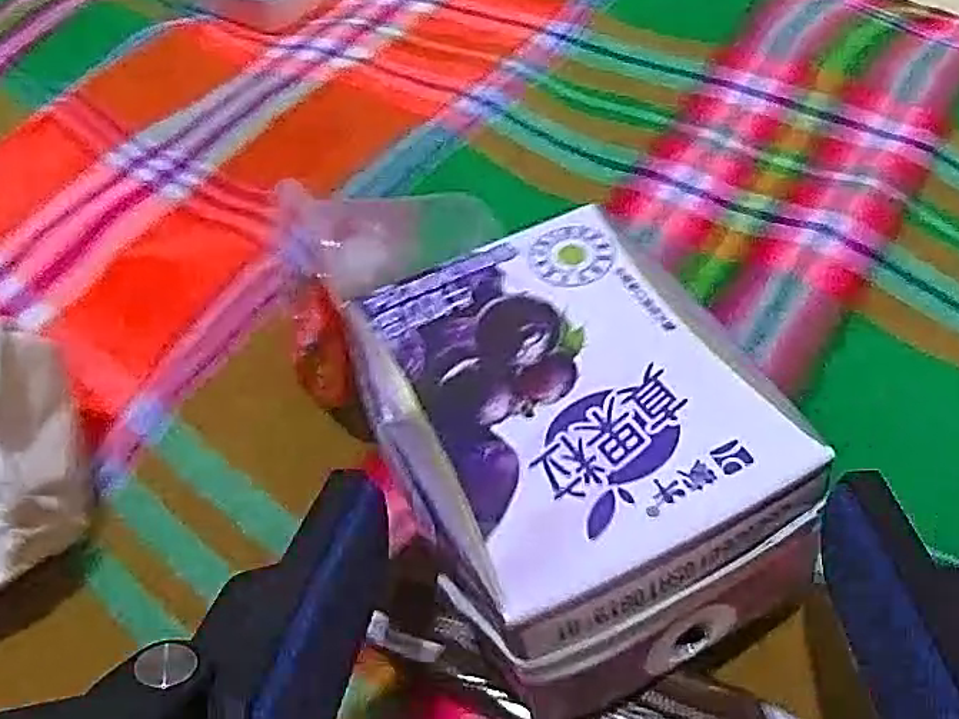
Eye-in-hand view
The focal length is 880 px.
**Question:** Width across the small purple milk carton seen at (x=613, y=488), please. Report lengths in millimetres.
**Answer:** 55 millimetres, roughly.

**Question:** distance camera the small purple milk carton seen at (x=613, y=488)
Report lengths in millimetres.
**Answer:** Estimated at 119 millimetres.

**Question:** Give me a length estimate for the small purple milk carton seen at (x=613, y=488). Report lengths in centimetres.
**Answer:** Best guess, 7.8 centimetres.

